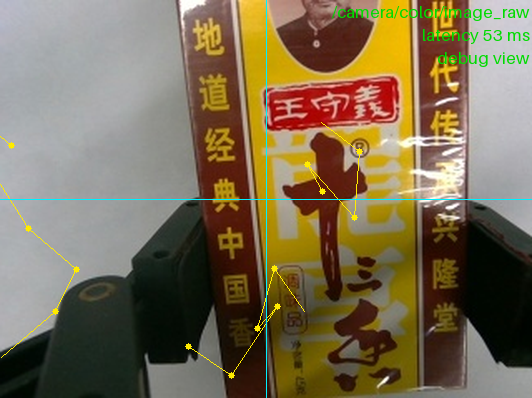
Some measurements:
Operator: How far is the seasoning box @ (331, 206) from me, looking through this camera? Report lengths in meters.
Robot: 0.072
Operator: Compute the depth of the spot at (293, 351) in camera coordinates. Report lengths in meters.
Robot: 0.080
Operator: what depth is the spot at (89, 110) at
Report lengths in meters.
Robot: 0.109
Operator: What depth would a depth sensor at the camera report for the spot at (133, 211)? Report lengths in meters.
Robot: 0.113
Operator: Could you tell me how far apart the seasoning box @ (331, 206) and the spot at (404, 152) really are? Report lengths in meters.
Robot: 0.018
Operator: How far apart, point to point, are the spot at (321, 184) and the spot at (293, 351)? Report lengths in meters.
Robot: 0.038
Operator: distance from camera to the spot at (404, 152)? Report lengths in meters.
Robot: 0.068
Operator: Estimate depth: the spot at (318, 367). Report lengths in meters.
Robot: 0.080
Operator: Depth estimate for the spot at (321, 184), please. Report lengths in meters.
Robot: 0.071
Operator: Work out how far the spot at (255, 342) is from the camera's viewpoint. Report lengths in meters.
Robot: 0.081
